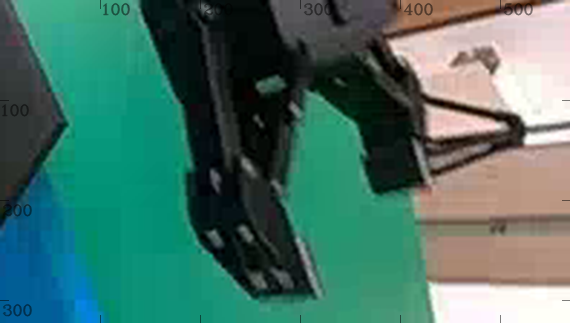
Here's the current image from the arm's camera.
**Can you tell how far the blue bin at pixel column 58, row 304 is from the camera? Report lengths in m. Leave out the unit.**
0.30

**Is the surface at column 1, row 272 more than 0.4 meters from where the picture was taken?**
No.

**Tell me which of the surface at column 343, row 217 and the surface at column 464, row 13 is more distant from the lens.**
surface at column 464, row 13

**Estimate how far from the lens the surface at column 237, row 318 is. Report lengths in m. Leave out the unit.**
0.59

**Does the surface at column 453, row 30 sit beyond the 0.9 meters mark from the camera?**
Yes.

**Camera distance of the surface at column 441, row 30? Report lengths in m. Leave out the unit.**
1.95

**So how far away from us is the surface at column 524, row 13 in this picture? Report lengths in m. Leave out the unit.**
1.88

